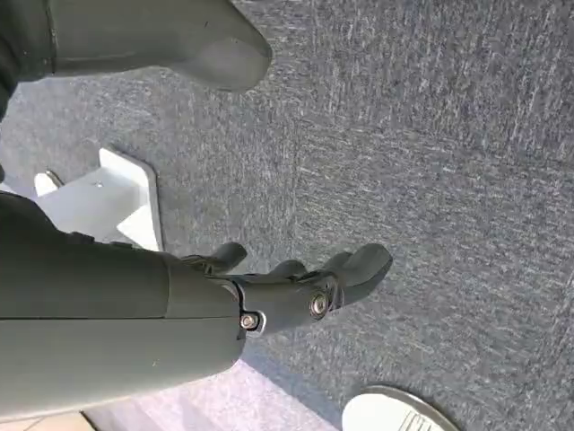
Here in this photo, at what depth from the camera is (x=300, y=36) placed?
2.166 feet

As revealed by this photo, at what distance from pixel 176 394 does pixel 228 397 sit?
1.418 ft

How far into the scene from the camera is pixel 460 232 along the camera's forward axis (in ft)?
2.031

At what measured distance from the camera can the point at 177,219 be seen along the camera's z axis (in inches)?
44.13

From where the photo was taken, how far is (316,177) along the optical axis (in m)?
0.755

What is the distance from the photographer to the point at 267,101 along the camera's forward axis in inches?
29.83

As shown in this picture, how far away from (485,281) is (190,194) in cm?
72.6

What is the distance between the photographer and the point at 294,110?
0.727 m

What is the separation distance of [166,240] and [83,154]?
47.3 centimetres

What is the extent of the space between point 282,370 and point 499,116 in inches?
33.32

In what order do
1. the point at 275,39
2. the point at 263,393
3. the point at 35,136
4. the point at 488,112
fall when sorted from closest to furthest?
1. the point at 488,112
2. the point at 275,39
3. the point at 263,393
4. the point at 35,136

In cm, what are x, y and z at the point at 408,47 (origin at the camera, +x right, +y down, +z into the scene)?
(17.5, -24.3, 56.1)

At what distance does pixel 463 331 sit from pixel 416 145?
342mm

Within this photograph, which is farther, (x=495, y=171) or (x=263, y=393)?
(x=263, y=393)

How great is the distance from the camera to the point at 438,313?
700 mm

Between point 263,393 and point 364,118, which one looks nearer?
point 364,118

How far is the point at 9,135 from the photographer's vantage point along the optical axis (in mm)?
1752

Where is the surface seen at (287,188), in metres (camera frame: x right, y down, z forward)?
(0.001, -0.057, 0.812)

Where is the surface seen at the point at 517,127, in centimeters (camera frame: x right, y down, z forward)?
(30.6, -11.7, 51.6)

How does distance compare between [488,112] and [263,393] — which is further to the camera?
[263,393]

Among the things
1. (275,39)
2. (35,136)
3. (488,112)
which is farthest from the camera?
(35,136)

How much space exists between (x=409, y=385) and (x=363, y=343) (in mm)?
122

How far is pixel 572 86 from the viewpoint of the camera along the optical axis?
0.466 metres
